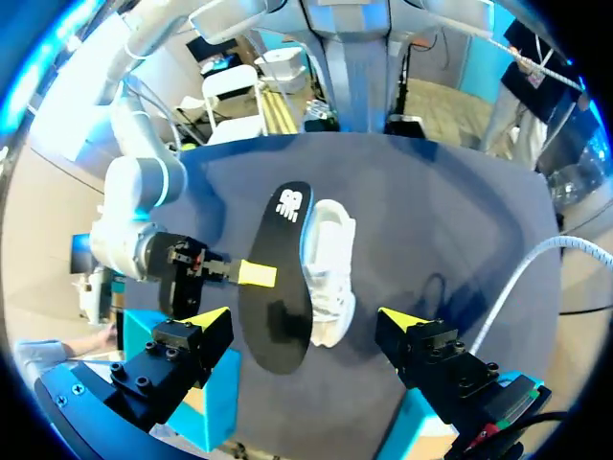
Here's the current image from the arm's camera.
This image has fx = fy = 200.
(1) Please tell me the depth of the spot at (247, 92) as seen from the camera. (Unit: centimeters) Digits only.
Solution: 203.7
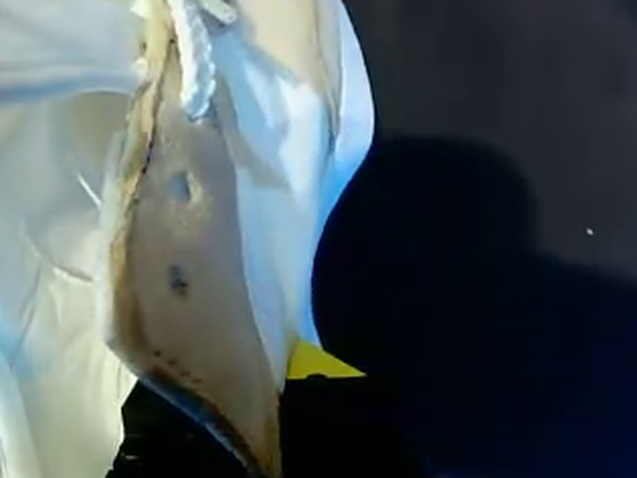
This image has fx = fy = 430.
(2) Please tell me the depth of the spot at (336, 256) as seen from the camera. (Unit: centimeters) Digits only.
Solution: 16.9
